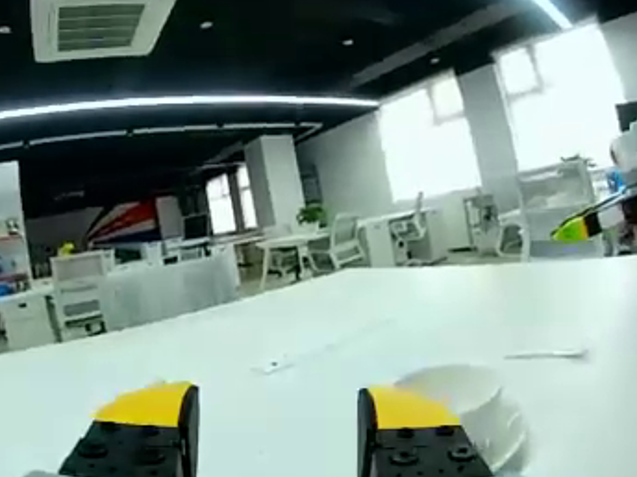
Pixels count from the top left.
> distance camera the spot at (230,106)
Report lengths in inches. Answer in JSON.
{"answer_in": 192.9}
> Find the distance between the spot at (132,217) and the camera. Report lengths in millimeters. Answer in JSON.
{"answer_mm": 5127}
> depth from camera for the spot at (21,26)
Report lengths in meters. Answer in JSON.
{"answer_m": 1.762}
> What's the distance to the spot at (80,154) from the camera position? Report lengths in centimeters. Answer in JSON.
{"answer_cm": 472.8}
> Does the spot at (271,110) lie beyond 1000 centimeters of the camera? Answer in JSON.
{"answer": false}
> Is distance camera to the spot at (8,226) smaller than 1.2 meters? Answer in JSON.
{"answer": false}
